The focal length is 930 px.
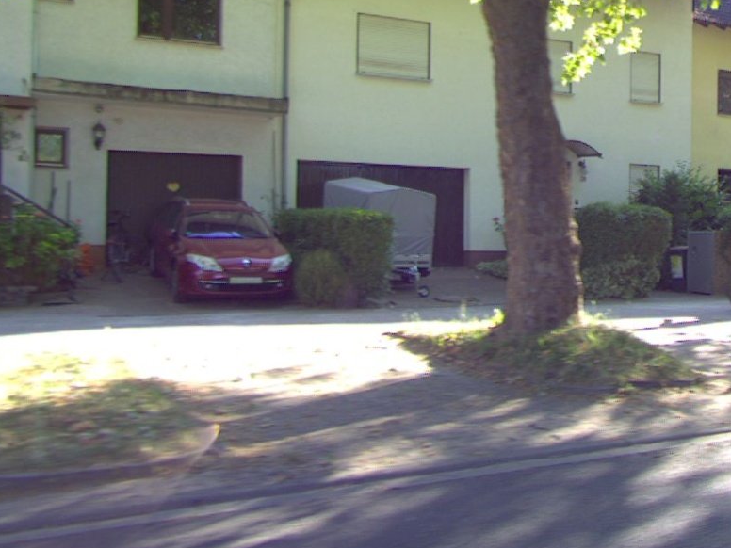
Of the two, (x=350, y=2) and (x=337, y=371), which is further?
(x=350, y=2)

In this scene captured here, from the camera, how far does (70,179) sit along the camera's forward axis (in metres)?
17.9

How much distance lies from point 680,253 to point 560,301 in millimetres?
10641

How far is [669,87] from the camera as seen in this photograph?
897 inches

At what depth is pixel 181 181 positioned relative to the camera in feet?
62.5

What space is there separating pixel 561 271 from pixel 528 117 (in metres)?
1.41

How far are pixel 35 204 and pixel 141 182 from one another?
13.8ft

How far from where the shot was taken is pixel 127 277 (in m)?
16.9

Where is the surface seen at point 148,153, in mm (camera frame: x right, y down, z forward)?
(-4082, -2258, 18816)

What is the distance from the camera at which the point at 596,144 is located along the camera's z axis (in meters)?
22.1

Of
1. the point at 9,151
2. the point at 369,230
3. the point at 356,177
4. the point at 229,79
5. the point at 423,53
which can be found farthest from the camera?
the point at 423,53

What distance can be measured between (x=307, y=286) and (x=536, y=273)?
21.7ft

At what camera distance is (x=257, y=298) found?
48.8 ft

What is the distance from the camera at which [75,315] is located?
40.9ft

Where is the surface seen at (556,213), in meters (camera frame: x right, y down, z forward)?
(1.79, -0.54, 8.55)

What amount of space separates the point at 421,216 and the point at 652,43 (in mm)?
9392

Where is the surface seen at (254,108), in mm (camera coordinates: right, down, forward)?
(-2132, -3169, 18991)

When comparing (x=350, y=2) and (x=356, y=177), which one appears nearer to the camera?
(x=356, y=177)

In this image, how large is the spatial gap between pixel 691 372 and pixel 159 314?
7204 millimetres

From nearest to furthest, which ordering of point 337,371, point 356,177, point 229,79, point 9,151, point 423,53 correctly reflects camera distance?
1. point 337,371
2. point 9,151
3. point 356,177
4. point 229,79
5. point 423,53

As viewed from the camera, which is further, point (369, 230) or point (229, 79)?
point (229, 79)

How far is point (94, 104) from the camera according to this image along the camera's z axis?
18.0 metres

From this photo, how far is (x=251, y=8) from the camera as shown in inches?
744
